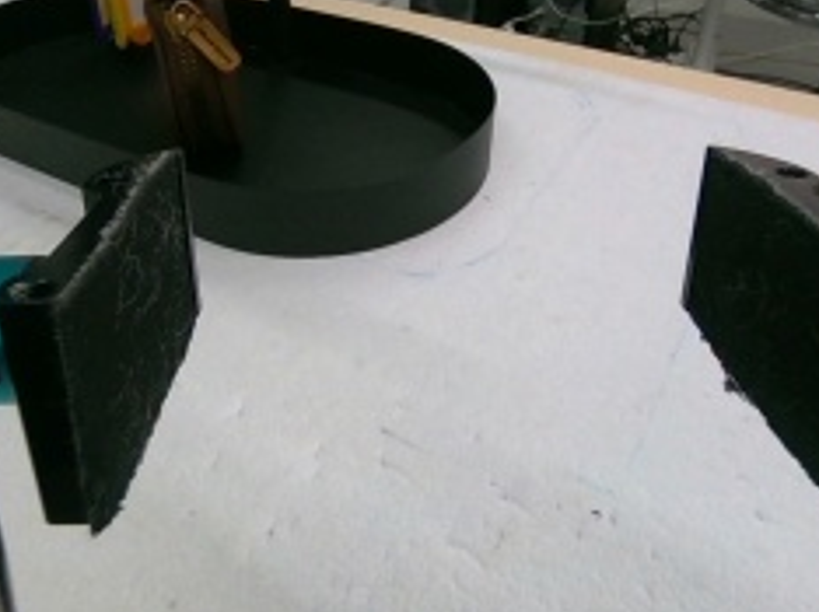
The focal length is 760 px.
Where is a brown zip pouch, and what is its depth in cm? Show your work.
Location: (197, 57)
Opposite edges: (156, 41), (224, 24)
Span in the image = √((224 − 156)² + (41 − 24)²) = 70 px
True span ≈ 2.6 cm
Depth = focal length × true span / span in the image = 760 × 2.6 / 70 = 28.2 cm
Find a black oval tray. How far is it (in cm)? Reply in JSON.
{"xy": [369, 113], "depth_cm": 37.4}
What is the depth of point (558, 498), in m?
0.198
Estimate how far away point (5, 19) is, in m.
0.426
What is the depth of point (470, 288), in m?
0.266
